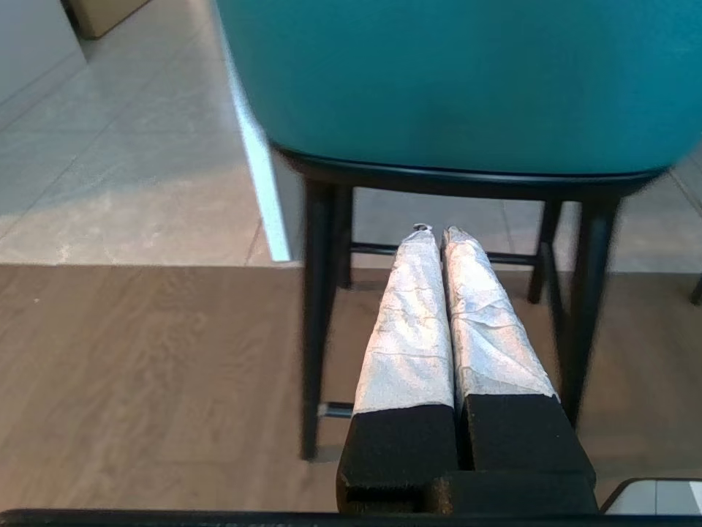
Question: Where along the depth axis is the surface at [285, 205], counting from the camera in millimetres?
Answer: 1023mm.

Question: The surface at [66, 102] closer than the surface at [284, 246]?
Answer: No.

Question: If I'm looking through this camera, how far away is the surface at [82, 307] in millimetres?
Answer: 1024mm.

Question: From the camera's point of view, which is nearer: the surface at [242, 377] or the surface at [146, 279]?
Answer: The surface at [242, 377].

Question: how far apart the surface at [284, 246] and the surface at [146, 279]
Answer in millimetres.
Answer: 305mm.

